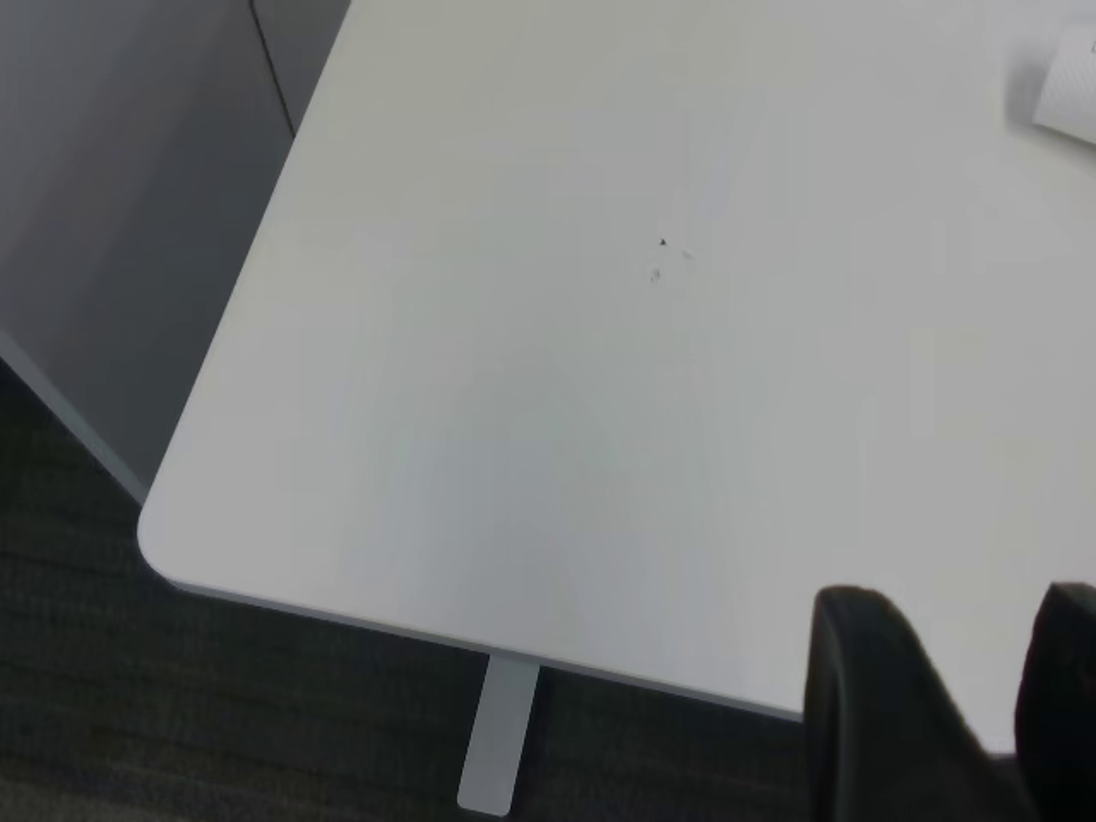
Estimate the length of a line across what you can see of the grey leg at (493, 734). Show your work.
Physical size ~ 6.0 cm
Edges: (474, 730), (522, 741)
Size in pixels = sqrt((522 - 474)**2 + (741 - 730)**2) = 49 px
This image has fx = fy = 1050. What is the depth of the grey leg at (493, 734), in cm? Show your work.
Distance from the camera = focal length * physical size / size in pixels = 1050 * 6.0 / 49 = 128.6 cm
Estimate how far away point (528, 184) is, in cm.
58.5
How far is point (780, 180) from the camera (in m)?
0.58
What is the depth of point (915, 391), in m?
0.53
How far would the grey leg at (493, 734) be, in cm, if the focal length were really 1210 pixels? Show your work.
Distance from the camera = focal length * physical size / size in pixels = 1210 * 6.0 / 49 = 148.2 cm
